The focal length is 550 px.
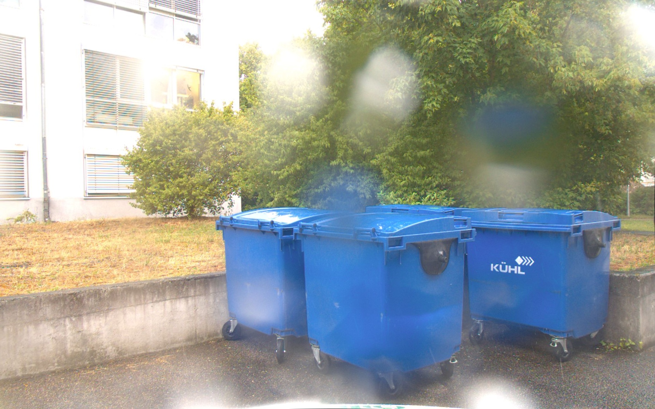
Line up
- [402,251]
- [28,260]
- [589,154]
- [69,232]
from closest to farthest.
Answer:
1. [402,251]
2. [28,260]
3. [589,154]
4. [69,232]

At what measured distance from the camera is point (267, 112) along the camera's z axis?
37.6 ft

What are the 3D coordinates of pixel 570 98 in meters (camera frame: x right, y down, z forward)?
(4.06, -1.68, 9.43)

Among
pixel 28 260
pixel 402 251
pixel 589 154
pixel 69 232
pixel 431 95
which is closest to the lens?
pixel 402 251

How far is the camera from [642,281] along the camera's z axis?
5.23m

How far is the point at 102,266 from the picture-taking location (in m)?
6.84

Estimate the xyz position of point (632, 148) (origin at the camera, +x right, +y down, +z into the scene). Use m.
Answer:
(5.23, -0.87, 9.61)

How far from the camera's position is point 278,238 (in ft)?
16.3

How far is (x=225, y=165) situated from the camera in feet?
47.3

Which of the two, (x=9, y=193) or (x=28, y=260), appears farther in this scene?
(x=9, y=193)

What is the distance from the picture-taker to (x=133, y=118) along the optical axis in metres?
18.2

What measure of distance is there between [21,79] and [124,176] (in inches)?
155

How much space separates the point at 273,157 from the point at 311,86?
1.54 m

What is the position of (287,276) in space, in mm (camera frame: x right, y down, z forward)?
(-404, 648, 4948)

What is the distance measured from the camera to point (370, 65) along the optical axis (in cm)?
954

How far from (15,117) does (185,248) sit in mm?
9787

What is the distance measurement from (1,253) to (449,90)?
747 centimetres

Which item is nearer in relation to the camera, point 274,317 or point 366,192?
point 274,317

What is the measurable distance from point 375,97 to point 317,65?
122cm

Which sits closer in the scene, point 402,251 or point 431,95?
point 402,251

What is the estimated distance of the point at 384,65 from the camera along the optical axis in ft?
32.0

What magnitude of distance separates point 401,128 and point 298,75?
2.42 metres

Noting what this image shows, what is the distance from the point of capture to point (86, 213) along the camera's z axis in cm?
1707
